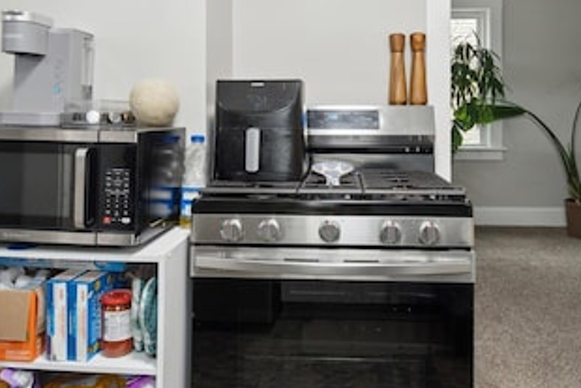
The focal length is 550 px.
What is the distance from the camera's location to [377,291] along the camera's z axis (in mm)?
1579

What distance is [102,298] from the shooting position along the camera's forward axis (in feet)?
5.10

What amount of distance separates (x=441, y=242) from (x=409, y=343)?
30cm

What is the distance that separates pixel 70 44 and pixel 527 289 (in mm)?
3314

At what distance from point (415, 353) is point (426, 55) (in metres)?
1.16

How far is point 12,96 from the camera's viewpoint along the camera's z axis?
179 centimetres

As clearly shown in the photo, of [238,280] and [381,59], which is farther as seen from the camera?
[381,59]

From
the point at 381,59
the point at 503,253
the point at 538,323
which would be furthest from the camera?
the point at 503,253

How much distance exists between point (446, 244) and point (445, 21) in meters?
1.03

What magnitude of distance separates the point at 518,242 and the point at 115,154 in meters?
4.41

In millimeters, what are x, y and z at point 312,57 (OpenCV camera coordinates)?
(94, -581, 2260)

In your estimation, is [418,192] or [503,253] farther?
[503,253]

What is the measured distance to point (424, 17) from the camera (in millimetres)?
2168

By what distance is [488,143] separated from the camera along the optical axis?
18.3ft

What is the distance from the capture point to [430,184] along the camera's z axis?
1770 mm

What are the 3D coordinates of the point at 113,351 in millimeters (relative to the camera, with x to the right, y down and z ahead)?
(-466, 407, 1562)

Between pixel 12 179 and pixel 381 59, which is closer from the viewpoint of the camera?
pixel 12 179

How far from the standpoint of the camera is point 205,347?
1.65 m

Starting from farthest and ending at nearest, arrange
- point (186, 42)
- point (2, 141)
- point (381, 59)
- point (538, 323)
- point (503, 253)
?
point (503, 253) > point (538, 323) > point (381, 59) > point (186, 42) > point (2, 141)

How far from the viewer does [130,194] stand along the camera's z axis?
1.46 metres

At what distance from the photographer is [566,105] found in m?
5.40

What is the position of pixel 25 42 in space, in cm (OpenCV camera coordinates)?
(-74, -43, 155)

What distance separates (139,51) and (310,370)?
3.83ft
